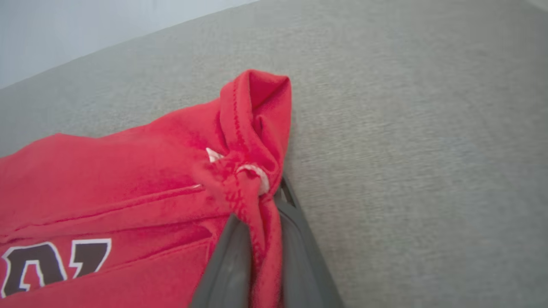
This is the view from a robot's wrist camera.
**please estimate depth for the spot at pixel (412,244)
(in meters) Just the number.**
0.095

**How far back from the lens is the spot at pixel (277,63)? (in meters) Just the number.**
0.179

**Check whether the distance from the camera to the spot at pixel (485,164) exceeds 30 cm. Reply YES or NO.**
NO

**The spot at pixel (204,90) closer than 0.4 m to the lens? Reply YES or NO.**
YES

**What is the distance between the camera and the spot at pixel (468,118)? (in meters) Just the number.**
0.121

